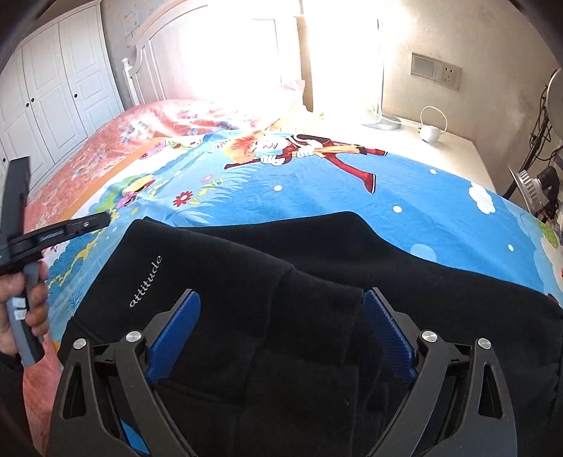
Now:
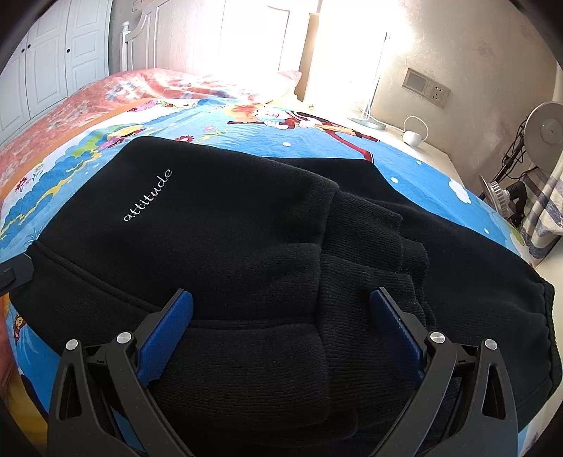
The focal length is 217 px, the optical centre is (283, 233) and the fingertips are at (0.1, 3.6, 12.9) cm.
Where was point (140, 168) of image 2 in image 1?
[139, 254]
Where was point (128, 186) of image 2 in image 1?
[133, 268]
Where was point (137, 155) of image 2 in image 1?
[136, 240]
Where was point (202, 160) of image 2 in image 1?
[181, 245]
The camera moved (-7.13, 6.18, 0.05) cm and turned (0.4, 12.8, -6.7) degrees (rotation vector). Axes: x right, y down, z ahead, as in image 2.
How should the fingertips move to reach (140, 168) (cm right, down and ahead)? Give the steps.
Same point in image 1: (139, 254)
Lens distortion: too large to triangulate
Depth: about 15.7 cm
Right of the camera: about -12.8 cm
Down from the camera: about -5.8 cm
From the fingertips = (right, down, depth) - fingertips = (-12.8, -5.8, 15.7) - (0.1, 3.6, 12.9) = (-12.9, -9.4, 2.8) cm
If I closed now, would that point be between the fingertips? no
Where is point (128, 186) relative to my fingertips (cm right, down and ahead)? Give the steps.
Same point in image 1: (133, 268)
Lens distortion: too large to triangulate
Depth: about 14.4 cm
Right of the camera: about -12.8 cm
Down from the camera: about -3.9 cm
From the fingertips = (right, down, depth) - fingertips = (-12.8, -3.9, 14.4) - (0.1, 3.6, 12.9) = (-12.9, -7.5, 1.5) cm
If I closed now, would that point be between the fingertips? no
